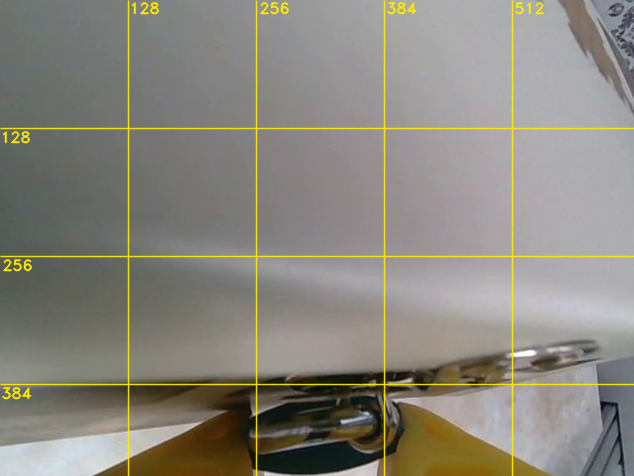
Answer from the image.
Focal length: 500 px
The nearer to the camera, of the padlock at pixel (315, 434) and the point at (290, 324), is the point at (290, 324).
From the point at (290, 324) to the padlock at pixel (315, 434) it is 0.033 meters.
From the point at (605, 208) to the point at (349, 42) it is 0.047 meters.
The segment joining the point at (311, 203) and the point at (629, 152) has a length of 0.067 meters.
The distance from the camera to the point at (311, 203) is 0.043 meters.
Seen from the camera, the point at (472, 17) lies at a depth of 0.063 meters.
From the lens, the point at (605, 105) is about 0.082 meters away.
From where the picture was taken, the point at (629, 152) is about 0.083 meters away.
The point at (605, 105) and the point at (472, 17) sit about 0.034 meters from each other.
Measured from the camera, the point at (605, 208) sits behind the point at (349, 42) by 0.023 meters.
